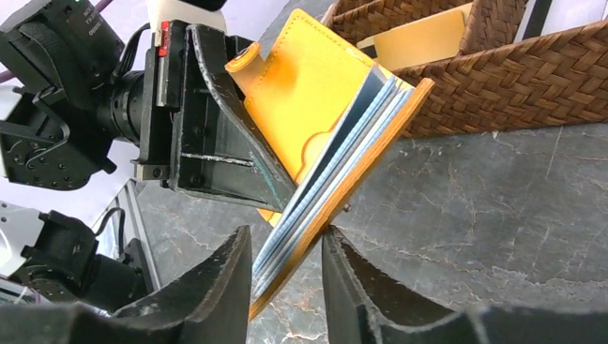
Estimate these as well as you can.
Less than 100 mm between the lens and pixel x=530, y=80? no
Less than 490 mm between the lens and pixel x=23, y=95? yes
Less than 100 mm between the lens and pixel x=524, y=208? no
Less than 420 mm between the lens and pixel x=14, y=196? no
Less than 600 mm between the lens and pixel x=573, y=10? yes
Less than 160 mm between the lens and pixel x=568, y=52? no
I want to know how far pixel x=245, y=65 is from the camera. 214 mm
